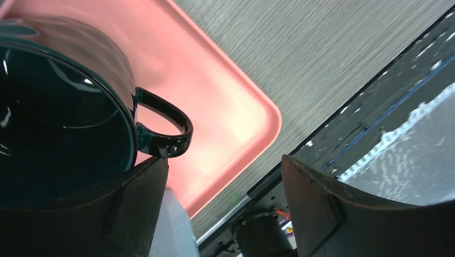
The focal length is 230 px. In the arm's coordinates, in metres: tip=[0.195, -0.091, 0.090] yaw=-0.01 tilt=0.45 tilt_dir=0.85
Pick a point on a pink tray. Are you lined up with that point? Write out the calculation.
Pink tray: pixel (184, 69)
Where the gripper would land: (199, 109)
Gap right in the picture ≈ -0.010 m
Gap up in the picture ≈ 0.039 m
Picture right, in the arm's axes = (cos(yaw), sin(yaw)) = (cos(-0.01), sin(-0.01)) = (1.000, -0.010)
Picture up, in the arm's axes = (-sin(yaw), cos(yaw)) = (0.010, 1.000)
Move = gap right · picture right + gap up · picture up = -0.010 · (1.000, -0.010) + 0.039 · (0.010, 1.000) = (-0.010, 0.039) m
Target = tip + move = (0.195, -0.091) + (-0.010, 0.039) = (0.185, -0.052) m
Length of the move = √((-0.010)² + 0.039²) = 0.040 m
Lined up (within 0.02 m)? 0.040 ≥ 0.02, so no
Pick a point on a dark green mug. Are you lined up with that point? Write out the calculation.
Dark green mug: pixel (73, 136)
Where the gripper would land: (199, 109)
Gap right in the picture ≈ -0.100 m
Gap up in the picture ≈ 0.000 m
Picture right, in the arm's axes = (cos(yaw), sin(yaw)) = (cos(-0.01), sin(-0.01)) = (1.000, -0.010)
Picture up, in the arm's axes = (-sin(yaw), cos(yaw)) = (0.010, 1.000)
Move = gap right · picture right + gap up · picture up = -0.100 · (1.000, -0.010) + 0.000 · (0.010, 1.000) = (-0.100, 0.001) m
Target = tip + move = (0.195, -0.091) + (-0.100, 0.001) = (0.095, -0.090) m
Length of the move = √((-0.100)² + 0.001²) = 0.100 m
Lined up (within 0.02 m)? 0.100 ≥ 0.02, so no
